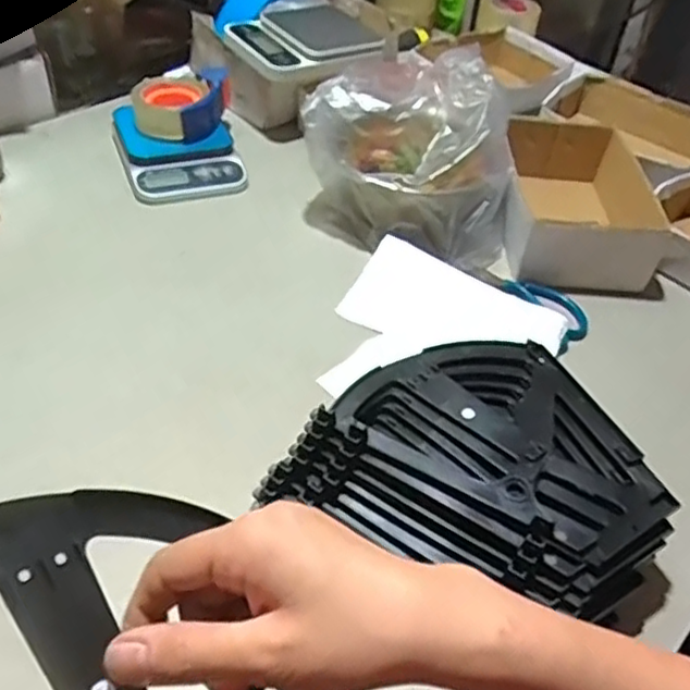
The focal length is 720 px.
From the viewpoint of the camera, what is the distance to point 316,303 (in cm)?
80.2

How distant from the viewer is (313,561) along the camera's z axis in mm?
277

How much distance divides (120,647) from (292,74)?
0.913 meters

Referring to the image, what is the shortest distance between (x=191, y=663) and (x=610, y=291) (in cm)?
72.1

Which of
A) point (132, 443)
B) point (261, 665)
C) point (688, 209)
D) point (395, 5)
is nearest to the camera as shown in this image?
point (261, 665)

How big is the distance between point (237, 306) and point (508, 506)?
0.393 metres

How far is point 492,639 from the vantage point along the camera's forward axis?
0.280m

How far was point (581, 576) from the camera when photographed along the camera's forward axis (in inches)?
20.14

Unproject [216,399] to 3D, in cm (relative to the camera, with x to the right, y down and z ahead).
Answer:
(-12.3, 5.2, 68.1)

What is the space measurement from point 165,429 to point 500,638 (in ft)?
1.440

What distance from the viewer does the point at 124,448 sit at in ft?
2.101

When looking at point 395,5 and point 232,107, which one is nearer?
point 232,107

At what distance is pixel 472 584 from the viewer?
0.303m

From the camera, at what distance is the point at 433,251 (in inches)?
33.48

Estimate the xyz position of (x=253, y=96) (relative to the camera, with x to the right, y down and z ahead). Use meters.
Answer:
(-0.138, -0.373, 1.073)

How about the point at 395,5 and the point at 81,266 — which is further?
the point at 395,5

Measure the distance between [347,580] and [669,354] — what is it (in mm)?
718

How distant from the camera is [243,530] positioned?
28.6 cm

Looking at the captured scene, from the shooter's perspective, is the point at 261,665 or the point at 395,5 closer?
the point at 261,665

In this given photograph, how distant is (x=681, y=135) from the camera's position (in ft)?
3.935

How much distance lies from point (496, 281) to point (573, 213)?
322mm

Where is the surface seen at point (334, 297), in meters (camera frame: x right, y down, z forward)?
(-0.012, -0.054, 0.809)

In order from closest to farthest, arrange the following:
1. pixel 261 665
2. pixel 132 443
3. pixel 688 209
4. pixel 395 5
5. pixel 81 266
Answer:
pixel 261 665, pixel 132 443, pixel 81 266, pixel 688 209, pixel 395 5
